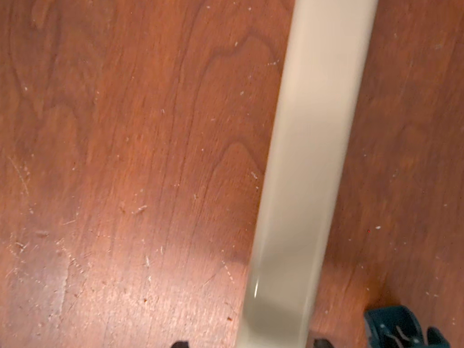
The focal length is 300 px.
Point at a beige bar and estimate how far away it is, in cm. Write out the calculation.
Location: (336, 0)
Endpoints: (266, 165), (339, 179)
Size in the image = sqrt((339 - 266)^2 + (179 - 165)^2) = 74 px
Real size ≈ 2.6 cm
Distance from the camera = focal length * real size / size in the image = 300 * 2.6 / 74 = 10.5 cm
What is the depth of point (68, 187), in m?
0.150
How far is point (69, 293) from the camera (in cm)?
15.5
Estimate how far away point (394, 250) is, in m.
0.147
